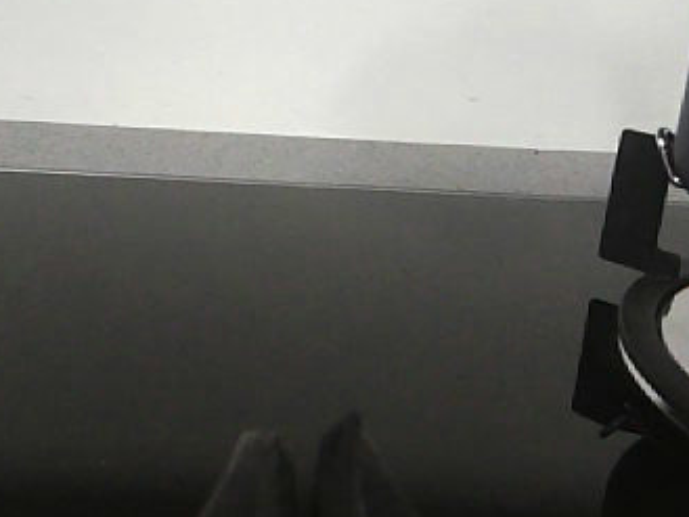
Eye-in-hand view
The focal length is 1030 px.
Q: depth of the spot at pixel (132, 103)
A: Approximately 21.6 in.
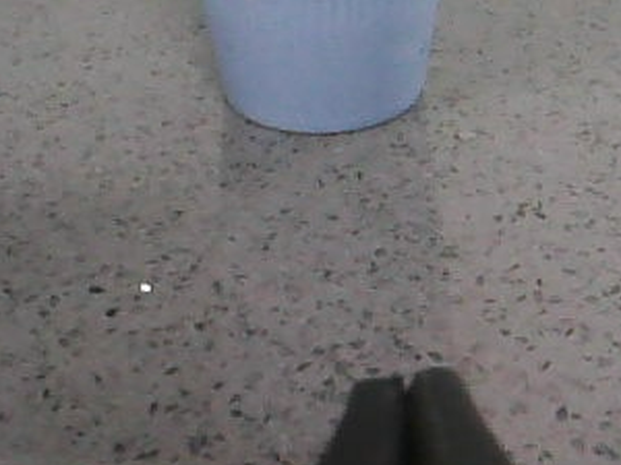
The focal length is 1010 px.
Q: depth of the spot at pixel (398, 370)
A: Approximately 7.7 in.
